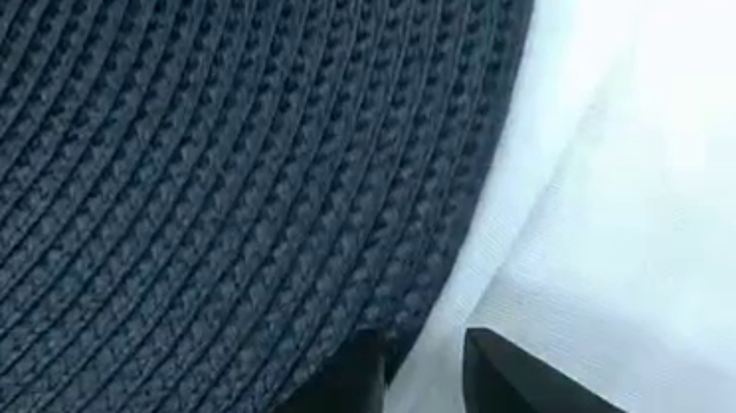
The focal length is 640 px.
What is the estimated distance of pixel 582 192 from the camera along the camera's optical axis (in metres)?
0.120

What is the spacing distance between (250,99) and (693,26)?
0.280 feet

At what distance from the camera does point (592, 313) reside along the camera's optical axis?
0.114 m

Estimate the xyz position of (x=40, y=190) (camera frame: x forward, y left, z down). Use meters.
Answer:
(0.120, 0.062, -0.003)

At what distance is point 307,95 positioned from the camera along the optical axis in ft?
0.389

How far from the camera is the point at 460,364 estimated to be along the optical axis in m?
0.113

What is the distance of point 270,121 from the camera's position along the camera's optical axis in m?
0.118

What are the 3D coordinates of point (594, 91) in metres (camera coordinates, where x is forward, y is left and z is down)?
(0.124, -0.043, -0.022)

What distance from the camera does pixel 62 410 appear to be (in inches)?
4.40

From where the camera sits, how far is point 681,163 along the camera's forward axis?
0.120m

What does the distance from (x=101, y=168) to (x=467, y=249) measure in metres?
0.070

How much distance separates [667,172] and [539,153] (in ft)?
0.079

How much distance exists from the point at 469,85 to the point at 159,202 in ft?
0.199

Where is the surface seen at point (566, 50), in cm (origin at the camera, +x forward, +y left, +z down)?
(12.4, -3.8, -3.0)

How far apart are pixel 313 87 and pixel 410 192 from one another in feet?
0.087

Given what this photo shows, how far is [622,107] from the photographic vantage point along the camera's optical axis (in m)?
0.123

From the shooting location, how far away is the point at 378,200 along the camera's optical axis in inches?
4.48
